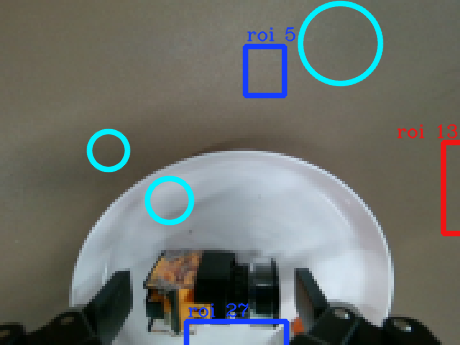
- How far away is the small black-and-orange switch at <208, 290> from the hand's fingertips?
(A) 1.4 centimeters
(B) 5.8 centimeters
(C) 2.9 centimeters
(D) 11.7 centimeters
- (C)
